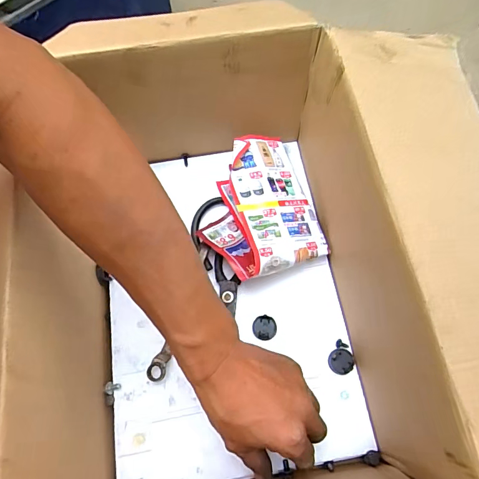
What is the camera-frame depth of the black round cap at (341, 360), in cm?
40.1
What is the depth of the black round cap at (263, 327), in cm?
41.4
